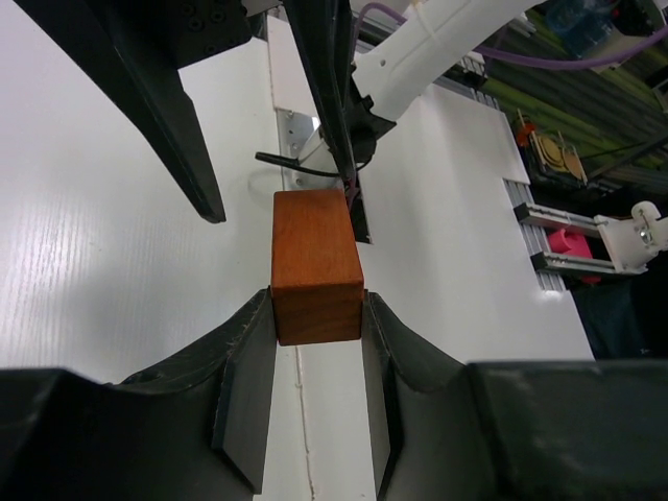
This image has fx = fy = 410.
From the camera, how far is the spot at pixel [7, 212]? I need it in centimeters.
Approx. 36.7 cm
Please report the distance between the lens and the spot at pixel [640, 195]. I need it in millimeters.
Approx. 2073 mm
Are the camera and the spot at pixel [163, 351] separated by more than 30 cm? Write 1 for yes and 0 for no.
1
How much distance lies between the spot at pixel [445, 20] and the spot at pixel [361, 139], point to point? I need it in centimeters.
Approx. 13.7 cm
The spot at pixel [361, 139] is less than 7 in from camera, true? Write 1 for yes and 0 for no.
0
